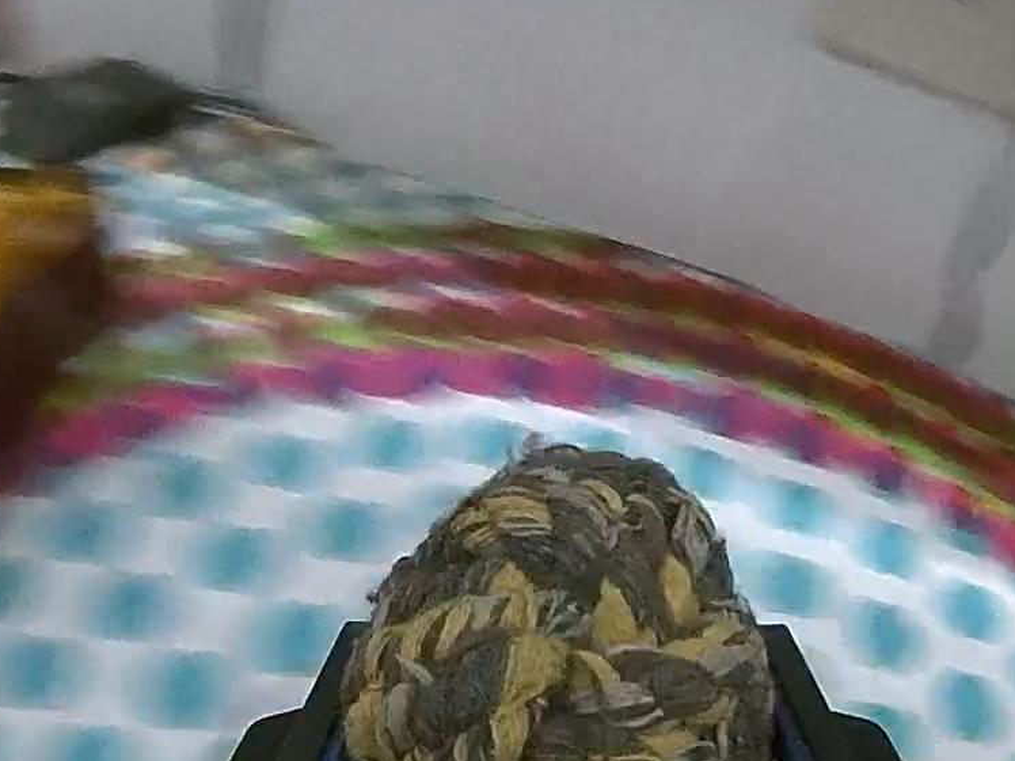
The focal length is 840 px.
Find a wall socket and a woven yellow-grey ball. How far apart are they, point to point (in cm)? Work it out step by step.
Wall socket: pixel (961, 14), depth ≈ 26.1 cm
Woven yellow-grey ball: pixel (562, 699), depth ≈ 8.0 cm
Offset across the image ≈ 23.6 cm
Depth offset = 26.1 - 8.0 = 18.1 cm
Straight-line distance = √(offset across the image² + depth offset²) = √(23.6² + 18.1²) = 29.7 cm
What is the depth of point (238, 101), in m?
0.454
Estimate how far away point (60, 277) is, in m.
0.259
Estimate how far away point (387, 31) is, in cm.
38.7
